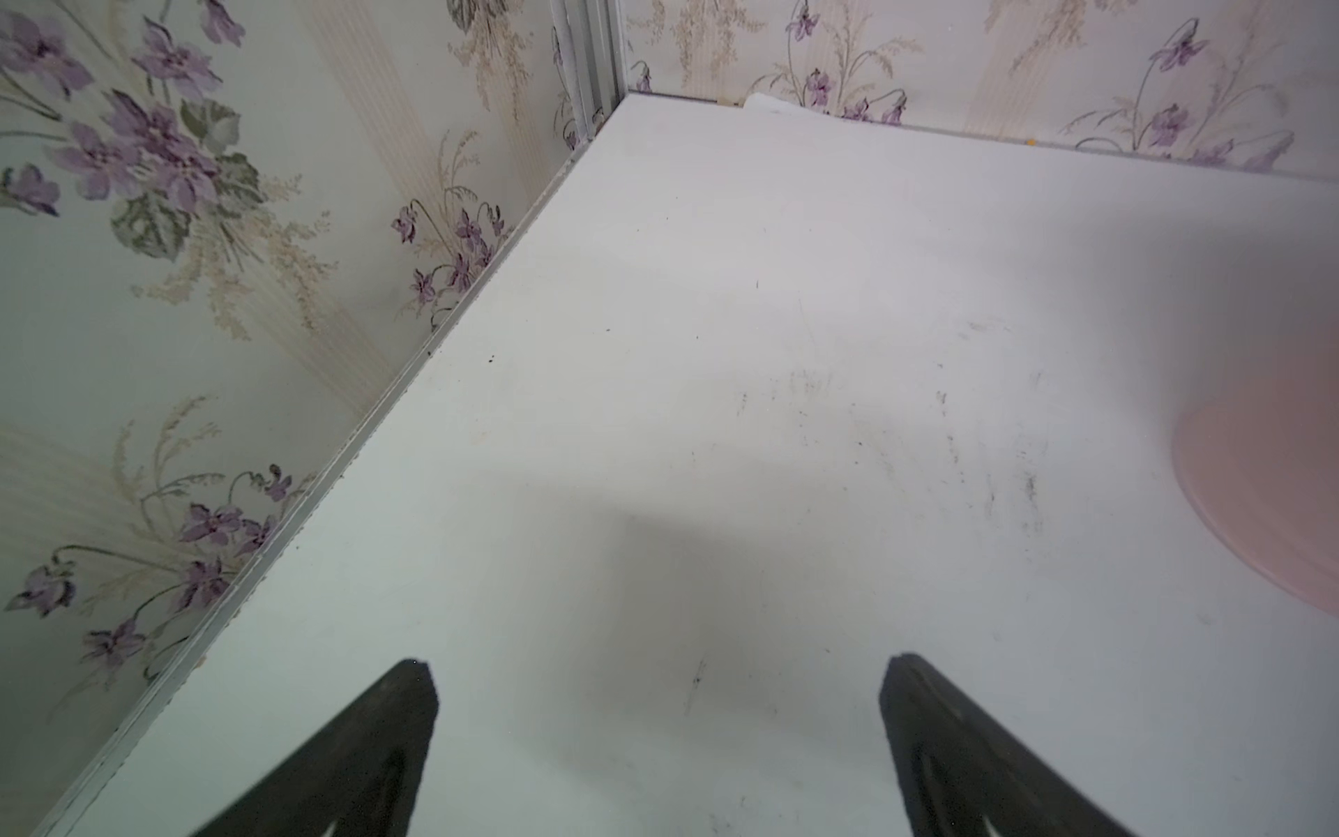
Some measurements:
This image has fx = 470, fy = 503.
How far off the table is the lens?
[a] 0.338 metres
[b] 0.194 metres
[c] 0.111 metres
[b] 0.194 metres

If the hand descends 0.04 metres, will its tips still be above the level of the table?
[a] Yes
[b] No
[a] Yes

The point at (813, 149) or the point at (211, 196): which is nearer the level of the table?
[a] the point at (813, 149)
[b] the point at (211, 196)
[a] the point at (813, 149)

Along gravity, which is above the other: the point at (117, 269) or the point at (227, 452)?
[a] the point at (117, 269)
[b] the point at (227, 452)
[a] the point at (117, 269)

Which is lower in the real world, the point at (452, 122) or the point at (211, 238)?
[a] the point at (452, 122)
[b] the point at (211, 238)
[a] the point at (452, 122)

